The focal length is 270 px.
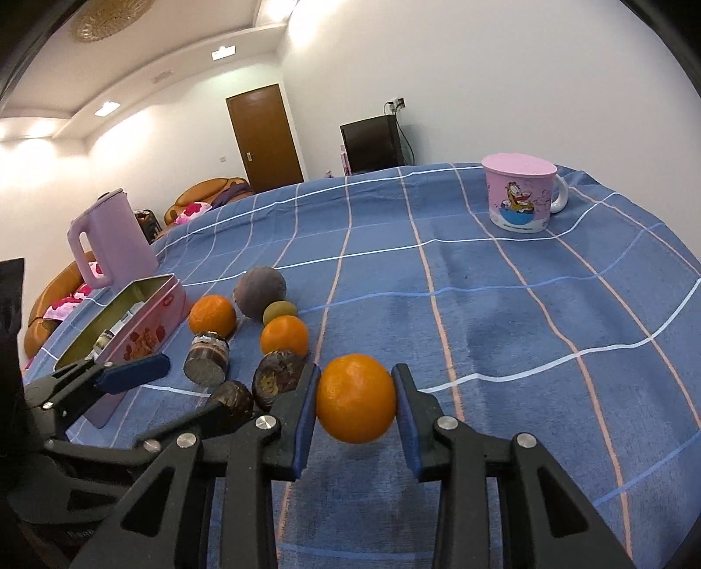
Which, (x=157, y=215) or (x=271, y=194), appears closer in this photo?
(x=271, y=194)

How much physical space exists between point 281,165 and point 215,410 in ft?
15.044

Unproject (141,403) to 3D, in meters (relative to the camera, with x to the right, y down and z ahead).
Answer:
(-0.187, 0.091, 0.170)

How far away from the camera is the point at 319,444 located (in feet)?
0.427

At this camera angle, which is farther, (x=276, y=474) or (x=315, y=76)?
(x=315, y=76)

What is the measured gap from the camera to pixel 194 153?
10.476 ft

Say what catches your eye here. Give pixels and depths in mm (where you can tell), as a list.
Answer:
- pink kettle (112, 239)
- blue checked cloth (482, 307): 186 mm
- pink cartoon mug (519, 195): 249 mm

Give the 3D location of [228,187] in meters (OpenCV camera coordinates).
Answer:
(-1.796, -1.648, 3.339)

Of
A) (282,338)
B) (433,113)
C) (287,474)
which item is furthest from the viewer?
(433,113)

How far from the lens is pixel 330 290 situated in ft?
0.829

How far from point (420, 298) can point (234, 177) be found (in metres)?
4.201

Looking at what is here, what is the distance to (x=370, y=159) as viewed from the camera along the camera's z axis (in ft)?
5.652

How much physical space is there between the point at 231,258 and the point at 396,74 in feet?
5.330

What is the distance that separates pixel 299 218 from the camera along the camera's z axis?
41.5 centimetres

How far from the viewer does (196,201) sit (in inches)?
125.82

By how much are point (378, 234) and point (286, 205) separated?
18.7 centimetres

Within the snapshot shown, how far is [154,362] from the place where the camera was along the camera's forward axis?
0.142 meters

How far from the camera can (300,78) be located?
2.504 meters
